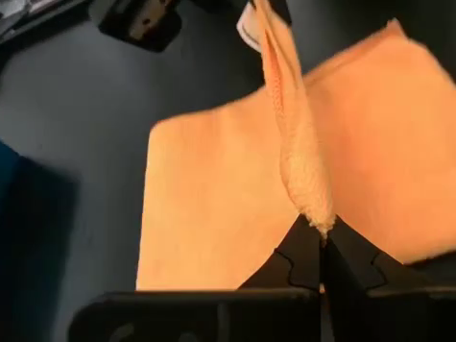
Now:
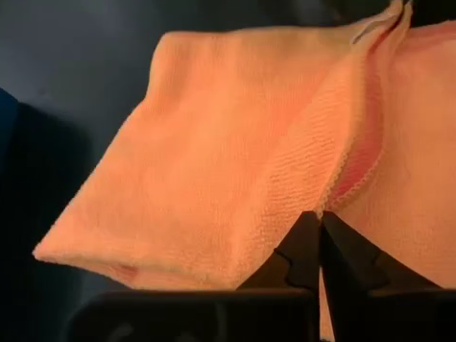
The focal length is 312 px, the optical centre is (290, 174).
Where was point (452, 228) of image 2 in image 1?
hidden
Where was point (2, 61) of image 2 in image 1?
[10, 120]
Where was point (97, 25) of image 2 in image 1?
[91, 89]
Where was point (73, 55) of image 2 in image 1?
[69, 114]
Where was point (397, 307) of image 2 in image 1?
on the gripper
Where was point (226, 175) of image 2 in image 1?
[181, 215]
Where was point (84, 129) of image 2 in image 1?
[73, 178]
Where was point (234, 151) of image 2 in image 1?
[189, 195]
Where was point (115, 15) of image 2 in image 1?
[107, 81]
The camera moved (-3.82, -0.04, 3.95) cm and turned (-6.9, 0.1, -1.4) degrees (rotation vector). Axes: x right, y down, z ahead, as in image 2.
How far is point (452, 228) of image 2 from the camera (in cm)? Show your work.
In image 1: hidden, so can't triangulate
Estimated depth ~ 12.5 cm
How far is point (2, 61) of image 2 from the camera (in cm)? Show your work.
In image 1: (10, 120)
Lens distortion: too large to triangulate
Estimated depth ~ 33.5 cm
